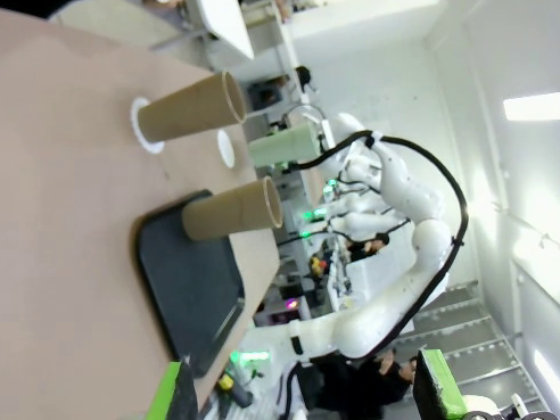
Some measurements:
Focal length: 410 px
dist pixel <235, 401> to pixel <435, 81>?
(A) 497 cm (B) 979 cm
A
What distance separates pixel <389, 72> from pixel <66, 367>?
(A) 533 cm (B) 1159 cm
A
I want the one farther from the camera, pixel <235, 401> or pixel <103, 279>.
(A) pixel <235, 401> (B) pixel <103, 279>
A
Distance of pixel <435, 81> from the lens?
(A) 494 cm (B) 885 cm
A
